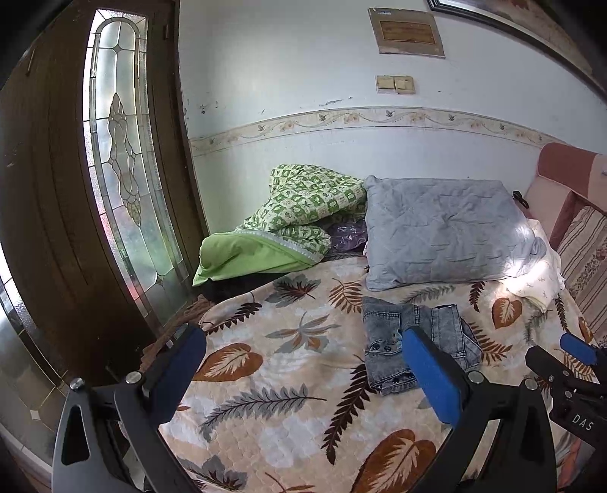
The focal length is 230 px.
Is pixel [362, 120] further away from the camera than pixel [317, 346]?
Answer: yes
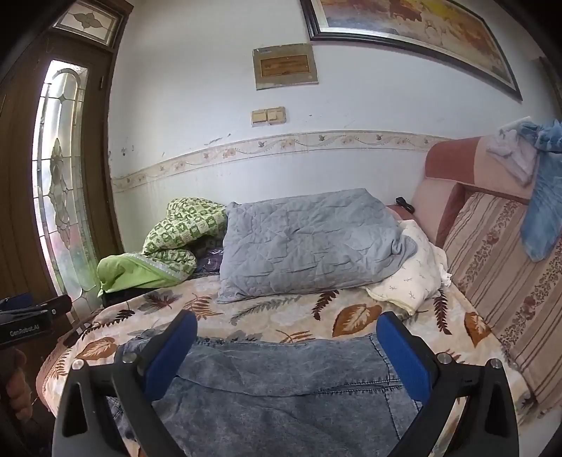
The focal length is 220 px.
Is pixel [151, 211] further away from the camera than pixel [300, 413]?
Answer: yes
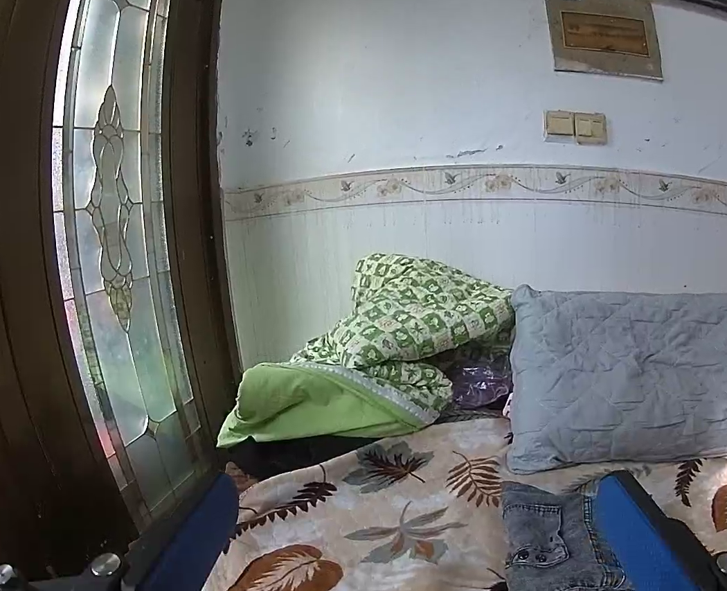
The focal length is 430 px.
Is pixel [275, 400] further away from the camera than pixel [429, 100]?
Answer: no
